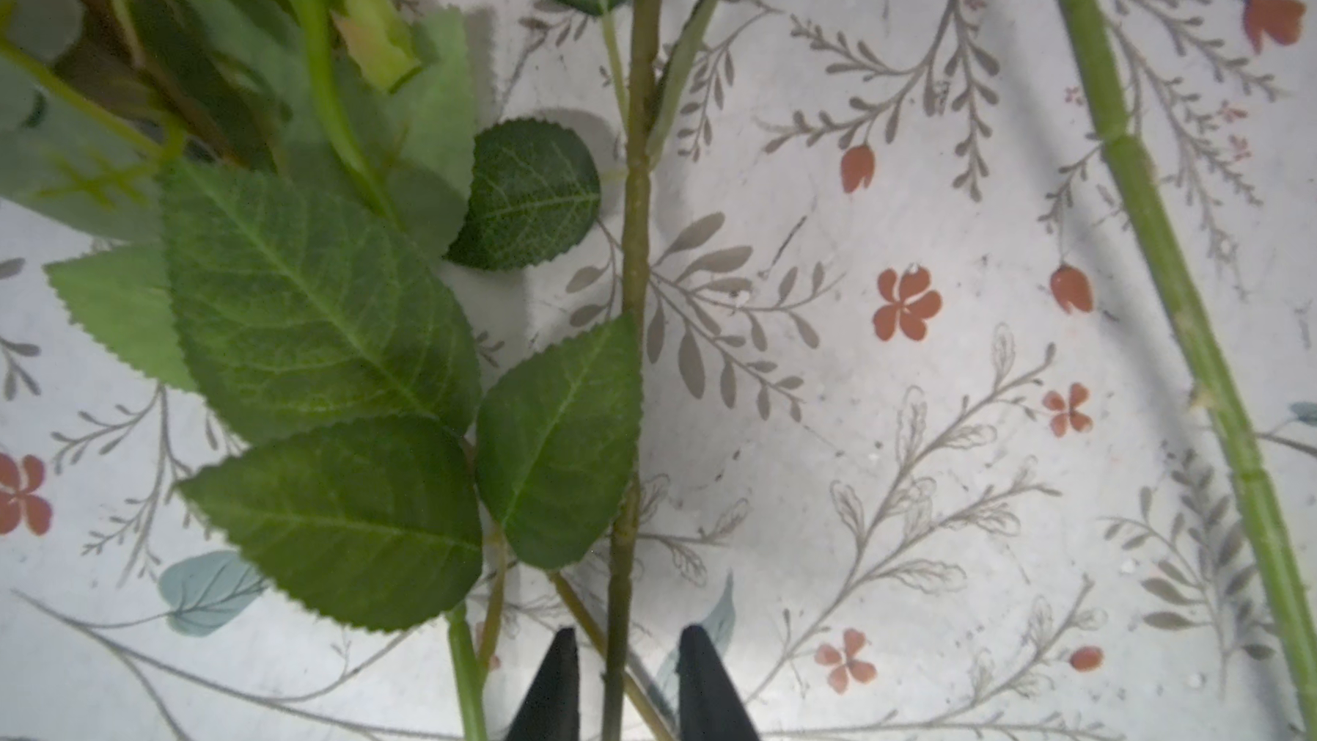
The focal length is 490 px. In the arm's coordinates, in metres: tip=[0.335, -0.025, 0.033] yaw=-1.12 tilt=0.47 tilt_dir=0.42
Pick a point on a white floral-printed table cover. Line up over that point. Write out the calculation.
White floral-printed table cover: at (914, 467)
Going straight down, the gripper lands at: (621, 607)
Offset right in the picture: about 0.068 m
Offset up in the picture: about 0.030 m
Picture right, in the arm's axes = (cos(yaw), sin(yaw)) = (cos(-1.12), sin(-1.12)) = (0.436, -0.900)
Picture up, in the arm's axes = (-sin(yaw), cos(yaw)) = (0.900, 0.436)
Move = offset right * picture right + offset up * picture up = 0.068 * (0.436, -0.900) + 0.030 * (0.900, 0.436) = (0.057, -0.048) m
Target = tip + move = (0.335, -0.025) + (0.057, -0.048) = (0.392, -0.073) m
Length of the move = sqrt(0.057^2 + (-0.048)^2) = 0.075 m
Lined up before the move (within 0.02 m)? 0.075 >= 0.02, so no
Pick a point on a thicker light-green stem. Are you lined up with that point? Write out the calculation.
Thicker light-green stem: at (1189, 315)
Going straight down, the gripper lands at: (621, 607)
Offset right in the picture: about 0.132 m
Offset up in the picture: about 0.063 m
Picture right, in the arm's axes = (cos(yaw), sin(yaw)) = (cos(-1.12), sin(-1.12)) = (0.436, -0.900)
Picture up, in the arm's axes = (-sin(yaw), cos(yaw)) = (0.900, 0.436)
Move = offset right * picture right + offset up * picture up = 0.132 * (0.436, -0.900) + 0.063 * (0.900, 0.436) = (0.114, -0.091) m
Target = tip + move = (0.335, -0.025) + (0.114, -0.091) = (0.449, -0.116) m
Length of the move = sqrt(0.114^2 + (-0.091)^2) = 0.146 m
Lined up (within 0.02 m)? 0.146 >= 0.02, so no
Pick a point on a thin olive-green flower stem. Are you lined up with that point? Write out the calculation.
Thin olive-green flower stem: at (635, 276)
Going straight down, the gripper lands at: (621, 607)
Offset right in the picture: about 0.004 m
Offset up in the picture: about 0.072 m
Picture right, in the arm's axes = (cos(yaw), sin(yaw)) = (cos(-1.12), sin(-1.12)) = (0.436, -0.900)
Picture up, in the arm's axes = (-sin(yaw), cos(yaw)) = (0.900, 0.436)
Move = offset right * picture right + offset up * picture up = 0.004 * (0.436, -0.900) + 0.072 * (0.900, 0.436) = (0.067, 0.028) m
Target = tip + move = (0.335, -0.025) + (0.067, 0.028) = (0.402, 0.003) m
Length of the move = sqrt(0.067^2 + 0.028^2) = 0.073 m
Lined up (within 0.02 m)? 0.073 >= 0.02, so no
